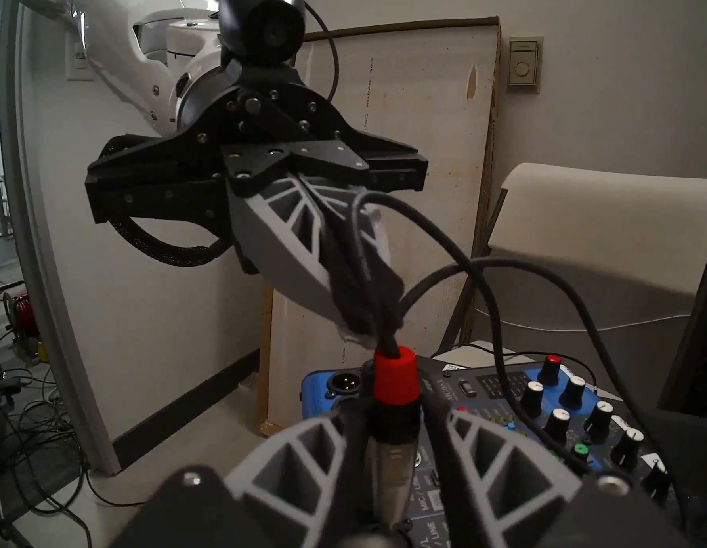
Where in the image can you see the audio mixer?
(577,411)

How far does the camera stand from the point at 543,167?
0.838 meters

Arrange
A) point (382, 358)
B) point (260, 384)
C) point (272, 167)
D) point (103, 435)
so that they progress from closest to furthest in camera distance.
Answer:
point (382, 358)
point (272, 167)
point (103, 435)
point (260, 384)

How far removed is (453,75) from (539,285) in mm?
614

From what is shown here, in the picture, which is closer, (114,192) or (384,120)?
(114,192)

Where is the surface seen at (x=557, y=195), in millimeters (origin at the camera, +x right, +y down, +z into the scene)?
(435, -174, 781)

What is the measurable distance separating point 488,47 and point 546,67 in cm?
16.1

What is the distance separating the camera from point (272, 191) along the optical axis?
15.7 centimetres

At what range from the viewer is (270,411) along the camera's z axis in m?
1.247

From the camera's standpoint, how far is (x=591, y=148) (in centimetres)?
90.4

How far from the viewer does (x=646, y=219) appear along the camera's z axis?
2.070 ft

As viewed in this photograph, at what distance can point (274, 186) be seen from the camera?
0.159 metres

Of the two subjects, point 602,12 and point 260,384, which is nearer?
point 602,12

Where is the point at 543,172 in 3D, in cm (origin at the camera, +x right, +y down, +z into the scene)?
(42.2, -23.5, 82.3)

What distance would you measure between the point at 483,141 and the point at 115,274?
102.4cm

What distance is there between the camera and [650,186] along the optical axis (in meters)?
0.641

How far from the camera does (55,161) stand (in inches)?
33.72

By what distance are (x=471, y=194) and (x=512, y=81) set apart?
324 mm
